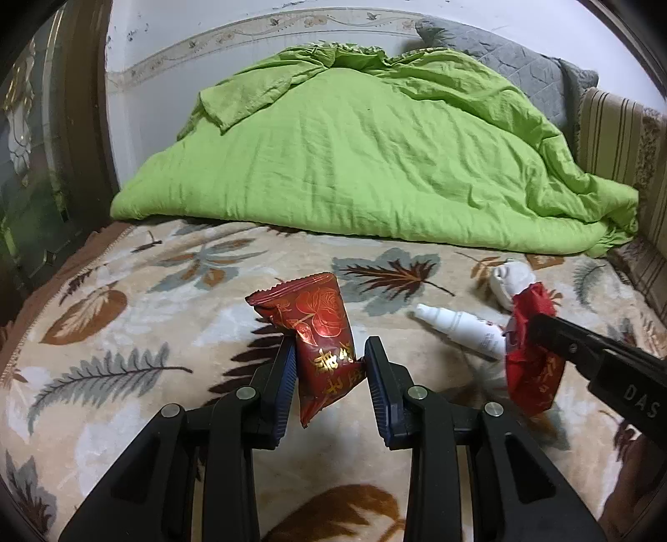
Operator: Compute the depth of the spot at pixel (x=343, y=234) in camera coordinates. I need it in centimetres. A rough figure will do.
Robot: 40 cm
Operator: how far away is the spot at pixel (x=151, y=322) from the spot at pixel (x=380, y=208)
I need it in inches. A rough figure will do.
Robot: 13 in
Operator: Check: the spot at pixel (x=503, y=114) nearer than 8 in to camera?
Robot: No
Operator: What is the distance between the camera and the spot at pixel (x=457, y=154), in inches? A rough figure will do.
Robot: 16 in
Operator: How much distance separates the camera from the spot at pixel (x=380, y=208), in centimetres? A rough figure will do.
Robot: 36 cm
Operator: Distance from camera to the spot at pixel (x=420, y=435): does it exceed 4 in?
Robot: No
